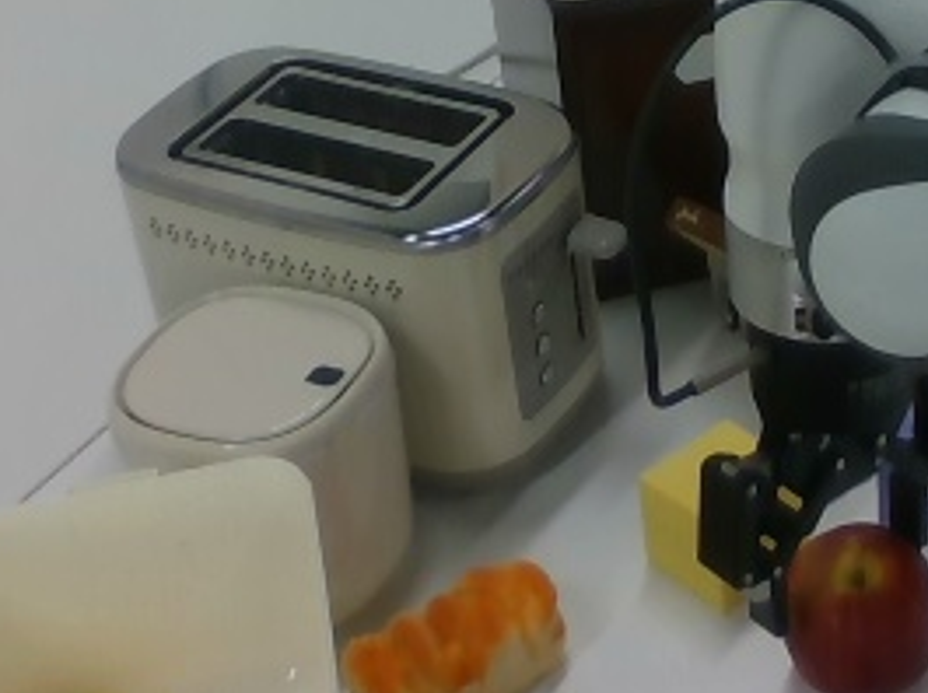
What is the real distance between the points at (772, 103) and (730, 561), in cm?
23.3
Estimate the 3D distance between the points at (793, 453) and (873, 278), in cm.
21.7
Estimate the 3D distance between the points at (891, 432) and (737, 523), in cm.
8.7
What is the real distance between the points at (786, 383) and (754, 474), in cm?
4.7
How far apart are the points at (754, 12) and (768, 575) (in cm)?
27.8
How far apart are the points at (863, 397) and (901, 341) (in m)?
0.17
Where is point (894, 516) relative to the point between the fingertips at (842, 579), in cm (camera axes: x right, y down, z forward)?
2.8, -2.7, 2.1
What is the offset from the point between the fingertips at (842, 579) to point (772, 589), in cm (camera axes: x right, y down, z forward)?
-3.6, -0.4, -4.4
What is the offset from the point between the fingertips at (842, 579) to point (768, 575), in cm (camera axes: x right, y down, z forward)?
-3.9, -1.3, -5.9
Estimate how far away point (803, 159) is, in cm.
85.7
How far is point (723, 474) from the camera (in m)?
0.94
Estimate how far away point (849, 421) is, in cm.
92.9
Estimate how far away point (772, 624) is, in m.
0.99
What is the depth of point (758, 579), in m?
0.97
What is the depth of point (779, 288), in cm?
89.4
